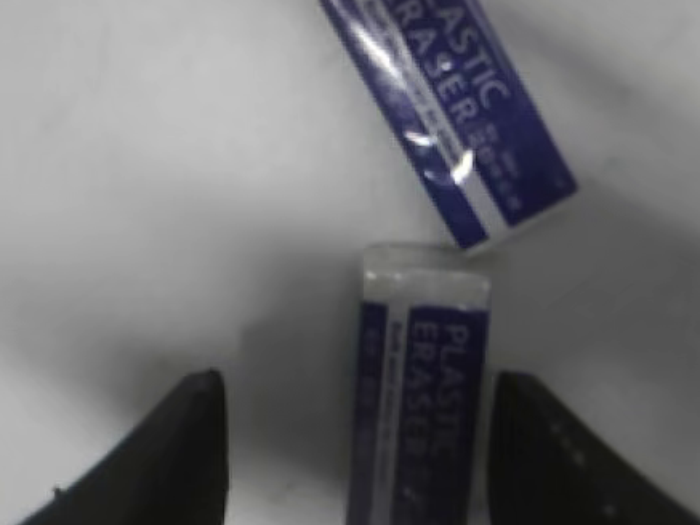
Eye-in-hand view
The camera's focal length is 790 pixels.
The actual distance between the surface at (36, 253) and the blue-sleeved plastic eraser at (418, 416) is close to 70 mm.
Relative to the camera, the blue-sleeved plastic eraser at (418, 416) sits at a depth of 126 mm.
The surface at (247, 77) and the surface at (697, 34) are 69 mm apart.
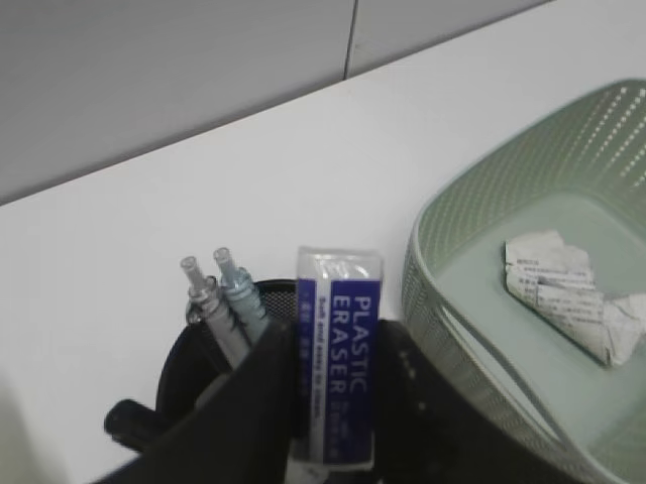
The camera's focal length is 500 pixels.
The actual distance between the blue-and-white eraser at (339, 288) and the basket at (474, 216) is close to 209 mm.
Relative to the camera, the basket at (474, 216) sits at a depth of 292 mm.
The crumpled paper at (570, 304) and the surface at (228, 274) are 201 mm apart.
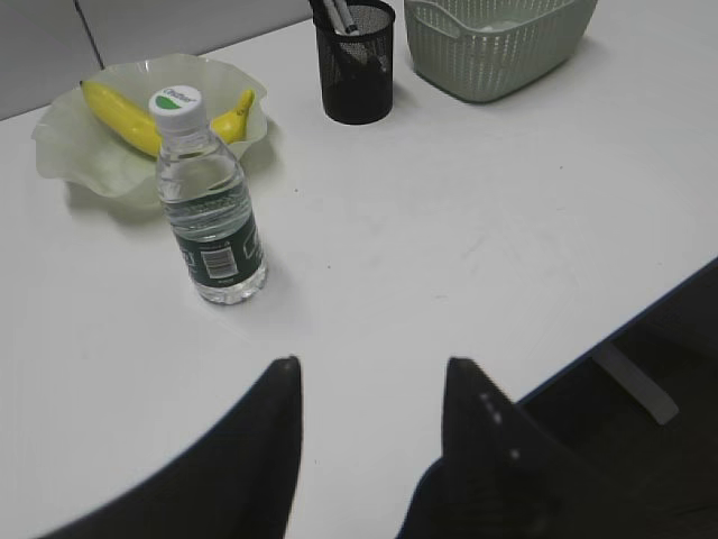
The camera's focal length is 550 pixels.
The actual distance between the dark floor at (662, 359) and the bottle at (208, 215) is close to 991 mm.
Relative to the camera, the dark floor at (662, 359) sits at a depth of 1053 mm.
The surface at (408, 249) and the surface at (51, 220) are 327 mm apart.
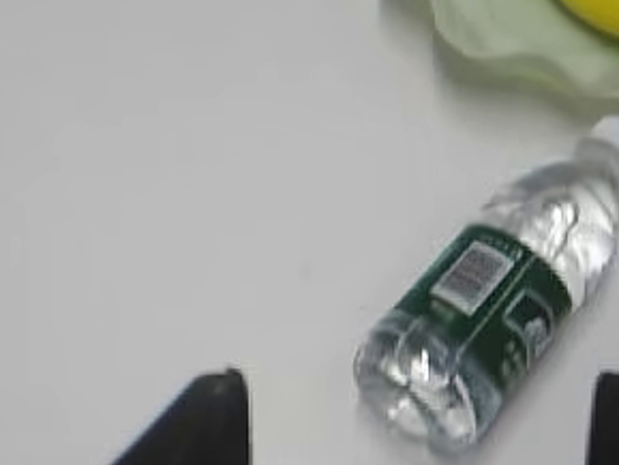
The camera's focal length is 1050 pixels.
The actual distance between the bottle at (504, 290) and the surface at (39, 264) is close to 212 mm.
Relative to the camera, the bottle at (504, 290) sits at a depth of 421 mm.
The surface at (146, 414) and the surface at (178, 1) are 232 mm apart.
